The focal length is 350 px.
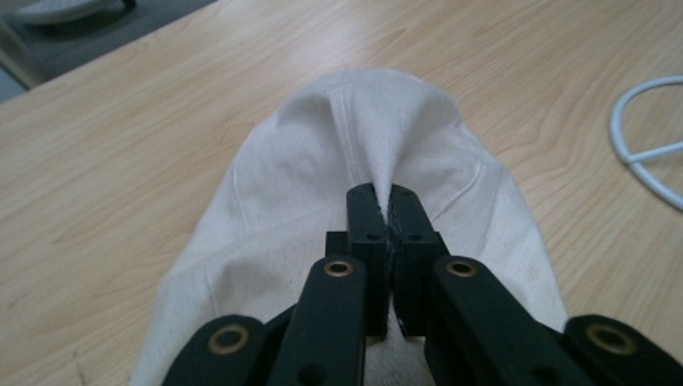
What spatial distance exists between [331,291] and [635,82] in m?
0.321

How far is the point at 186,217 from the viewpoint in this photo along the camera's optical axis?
23.3 centimetres

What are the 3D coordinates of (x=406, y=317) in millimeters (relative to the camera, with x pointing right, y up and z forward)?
(15, -29, 81)

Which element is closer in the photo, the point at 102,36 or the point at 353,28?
the point at 353,28

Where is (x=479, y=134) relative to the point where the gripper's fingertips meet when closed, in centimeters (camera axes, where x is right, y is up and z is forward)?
(9.0, 5.0, 13.8)

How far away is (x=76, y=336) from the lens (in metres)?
0.197

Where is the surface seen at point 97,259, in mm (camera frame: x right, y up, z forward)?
(-157, -43, 222)

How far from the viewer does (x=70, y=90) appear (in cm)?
31.6

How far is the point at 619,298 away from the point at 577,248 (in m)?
0.031

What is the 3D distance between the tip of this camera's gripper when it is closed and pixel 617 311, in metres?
0.159

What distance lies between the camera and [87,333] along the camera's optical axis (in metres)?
0.198

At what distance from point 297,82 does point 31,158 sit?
21.9cm

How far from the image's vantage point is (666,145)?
0.218 m

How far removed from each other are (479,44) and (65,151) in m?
0.356

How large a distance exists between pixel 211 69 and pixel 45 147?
14.7cm

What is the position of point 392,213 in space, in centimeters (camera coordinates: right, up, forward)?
(1.4, -0.5, 9.5)

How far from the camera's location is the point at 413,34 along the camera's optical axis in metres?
0.322

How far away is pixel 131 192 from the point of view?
0.249 m

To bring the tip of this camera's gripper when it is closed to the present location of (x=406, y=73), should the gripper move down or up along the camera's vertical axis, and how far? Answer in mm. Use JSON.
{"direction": "up", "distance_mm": 109}

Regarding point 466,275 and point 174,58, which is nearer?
point 466,275

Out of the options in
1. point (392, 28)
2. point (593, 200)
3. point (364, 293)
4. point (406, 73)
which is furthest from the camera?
point (392, 28)

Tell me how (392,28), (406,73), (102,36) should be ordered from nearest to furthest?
(406,73) < (392,28) < (102,36)

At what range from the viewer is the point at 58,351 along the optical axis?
0.635ft

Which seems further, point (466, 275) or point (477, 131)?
point (477, 131)

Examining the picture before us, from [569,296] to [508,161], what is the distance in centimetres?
9.3

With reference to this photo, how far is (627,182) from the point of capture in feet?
0.723

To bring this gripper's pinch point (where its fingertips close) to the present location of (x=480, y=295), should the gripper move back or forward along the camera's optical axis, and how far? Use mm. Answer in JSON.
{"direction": "back", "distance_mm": 50}
